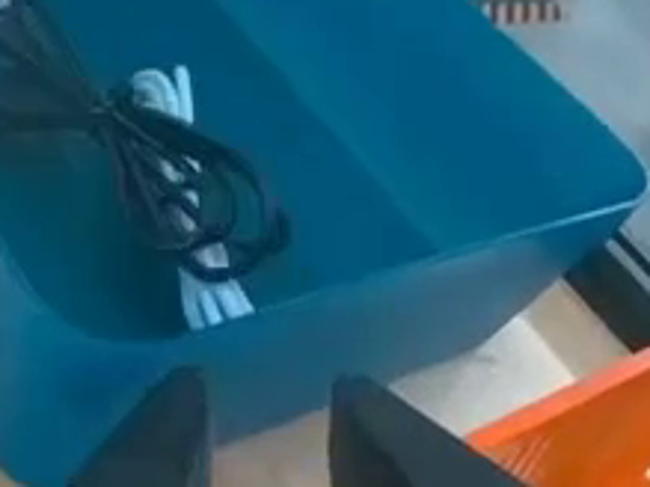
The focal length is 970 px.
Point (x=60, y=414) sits 17.9cm from the camera.
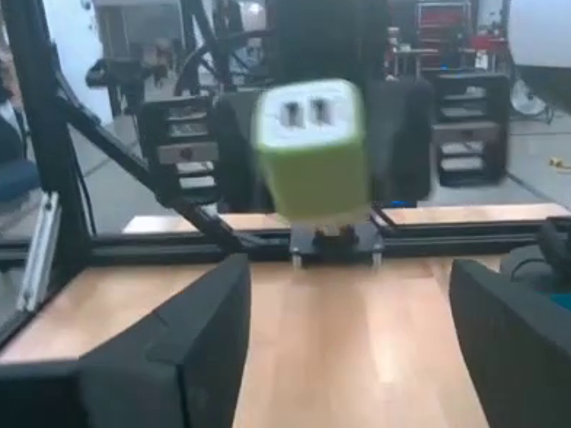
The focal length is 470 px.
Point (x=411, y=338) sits 47.5cm from the camera.
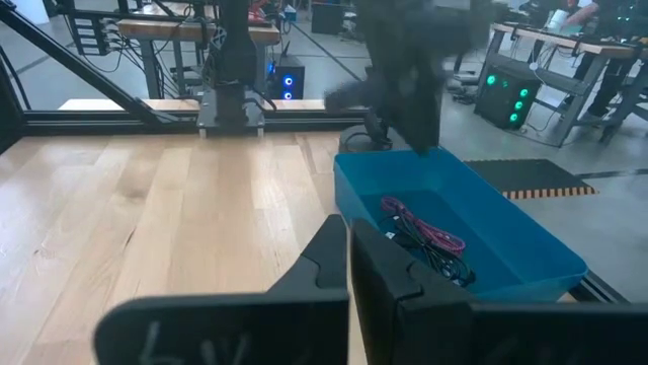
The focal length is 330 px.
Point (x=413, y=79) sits 30.4cm from the camera.
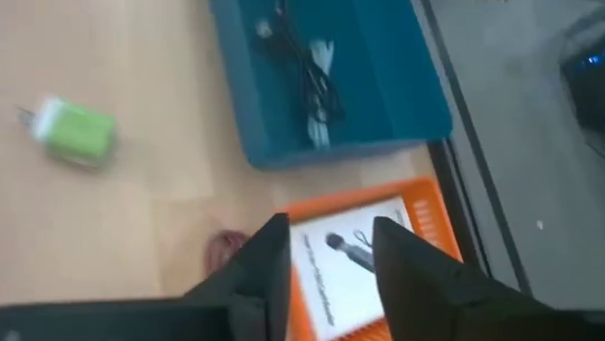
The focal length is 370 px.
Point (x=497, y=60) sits 217.9cm from the camera.
